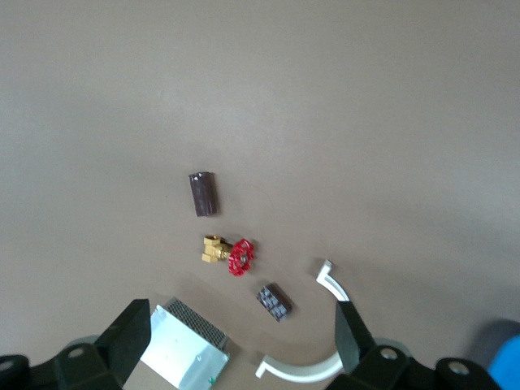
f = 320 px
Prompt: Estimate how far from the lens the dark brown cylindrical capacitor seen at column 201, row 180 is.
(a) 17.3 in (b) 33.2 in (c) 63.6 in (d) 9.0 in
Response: (a)

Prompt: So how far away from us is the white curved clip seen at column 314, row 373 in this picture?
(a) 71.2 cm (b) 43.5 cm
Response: (b)

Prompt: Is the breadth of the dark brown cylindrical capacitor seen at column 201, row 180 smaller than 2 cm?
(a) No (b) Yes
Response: (a)

